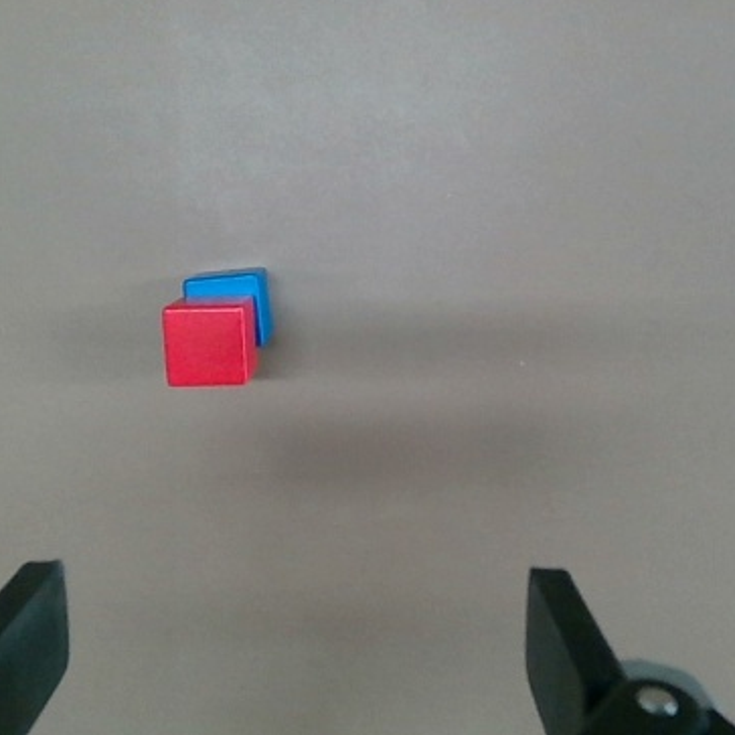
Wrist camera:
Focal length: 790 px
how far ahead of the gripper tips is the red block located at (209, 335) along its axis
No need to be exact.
31 centimeters
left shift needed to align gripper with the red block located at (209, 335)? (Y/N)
Y
